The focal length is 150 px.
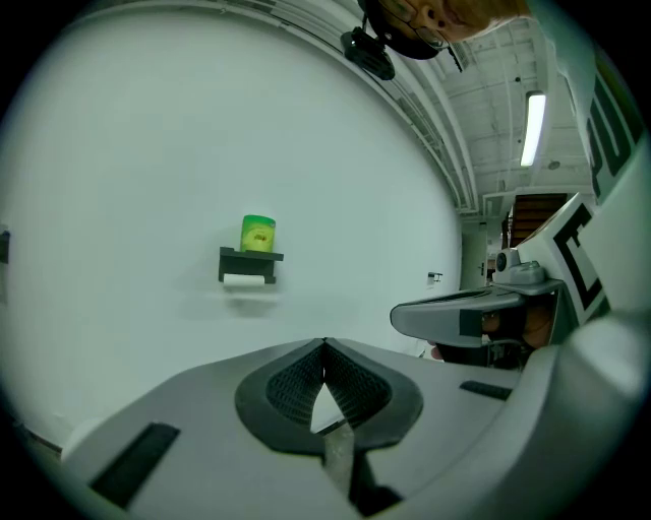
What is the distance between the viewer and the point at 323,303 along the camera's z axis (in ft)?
2.022

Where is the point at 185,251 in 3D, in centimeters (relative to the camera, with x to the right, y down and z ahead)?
(-38.6, -2.6, 33.7)

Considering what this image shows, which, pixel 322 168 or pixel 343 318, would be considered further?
pixel 343 318

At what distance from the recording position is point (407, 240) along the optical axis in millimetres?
1021

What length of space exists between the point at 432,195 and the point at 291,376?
1951 mm

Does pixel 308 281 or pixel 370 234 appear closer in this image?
pixel 308 281

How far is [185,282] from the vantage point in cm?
33.8

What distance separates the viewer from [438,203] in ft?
5.053

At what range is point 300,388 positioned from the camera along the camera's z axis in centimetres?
7.1

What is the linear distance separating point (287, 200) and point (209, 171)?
0.269 m

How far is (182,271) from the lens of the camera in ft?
1.093

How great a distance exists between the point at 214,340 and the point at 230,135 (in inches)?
25.89

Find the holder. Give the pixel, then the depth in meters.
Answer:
(249, 265), 0.447 meters

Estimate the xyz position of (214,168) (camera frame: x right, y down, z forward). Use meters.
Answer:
(-0.334, -0.279, 0.360)

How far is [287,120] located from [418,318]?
2.448ft

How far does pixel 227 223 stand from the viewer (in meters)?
0.403

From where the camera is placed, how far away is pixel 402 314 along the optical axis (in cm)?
10.8

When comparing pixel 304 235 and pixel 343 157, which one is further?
pixel 343 157
